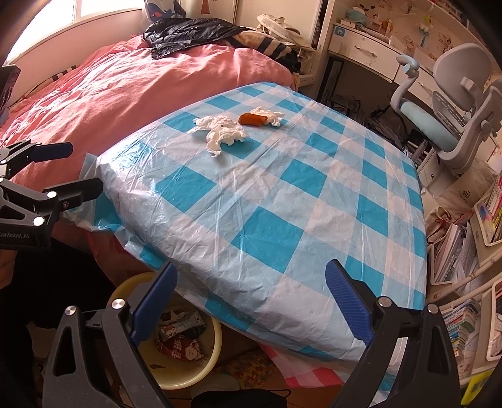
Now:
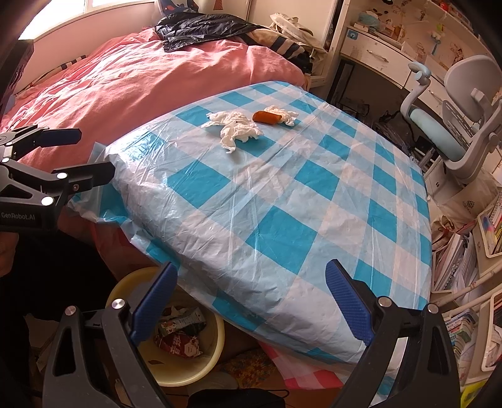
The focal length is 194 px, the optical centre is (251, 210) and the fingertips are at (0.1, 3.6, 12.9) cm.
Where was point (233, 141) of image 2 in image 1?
[219, 145]
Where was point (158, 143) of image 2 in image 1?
[146, 151]
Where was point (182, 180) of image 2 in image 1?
[169, 186]
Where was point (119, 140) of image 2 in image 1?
[109, 149]
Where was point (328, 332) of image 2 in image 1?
[318, 330]
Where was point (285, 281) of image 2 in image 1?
[271, 279]
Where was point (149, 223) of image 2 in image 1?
[140, 229]
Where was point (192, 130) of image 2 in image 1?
[179, 136]
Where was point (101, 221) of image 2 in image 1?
[96, 229]
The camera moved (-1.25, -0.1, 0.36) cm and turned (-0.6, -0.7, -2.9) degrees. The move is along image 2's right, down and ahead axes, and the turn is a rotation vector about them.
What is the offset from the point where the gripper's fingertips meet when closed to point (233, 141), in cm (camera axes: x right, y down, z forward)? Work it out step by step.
Match in image 1: (219, 145)
Lens distortion: small
Without the rotation = (219, 145) rotated by (0.6, 0.7, 2.9) degrees = (225, 141)
Parallax in x = 225 - 233 = -8 px, too small to triangulate
Estimated depth ~ 24.5 cm
Right of the camera ~ -2.3 cm
Down from the camera ~ -9.2 cm
Offset = (right, down, depth) - fingertips = (-2.3, -9.2, 24.5) - (0.1, 3.6, 12.9) = (-2.4, -12.8, 11.6) cm
Between the fingers? no
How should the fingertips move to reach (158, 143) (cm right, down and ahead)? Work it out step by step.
Match in image 1: (146, 151)
Lens distortion: too large to triangulate
Estimated depth ~ 23.1 cm
Right of the camera ~ -12.6 cm
Down from the camera ~ -9.1 cm
Offset = (right, down, depth) - fingertips = (-12.6, -9.1, 23.1) - (0.1, 3.6, 12.9) = (-12.7, -12.7, 10.2) cm
Between the fingers? no
